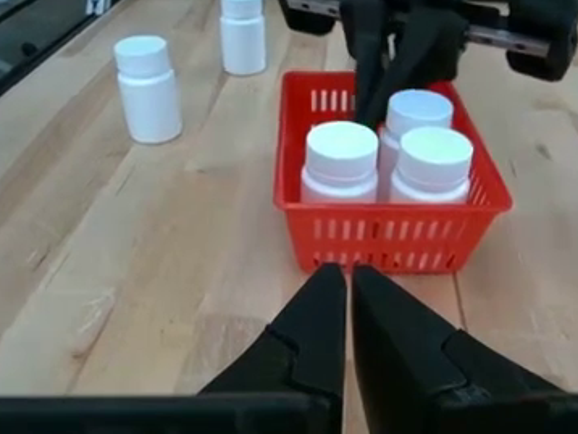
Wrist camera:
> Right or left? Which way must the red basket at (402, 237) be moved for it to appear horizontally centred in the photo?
left
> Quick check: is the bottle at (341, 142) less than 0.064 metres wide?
Yes.
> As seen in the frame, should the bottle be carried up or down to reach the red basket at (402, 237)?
down
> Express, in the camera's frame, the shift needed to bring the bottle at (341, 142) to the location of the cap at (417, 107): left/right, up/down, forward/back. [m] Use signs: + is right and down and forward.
+0.04, -0.02, +0.03
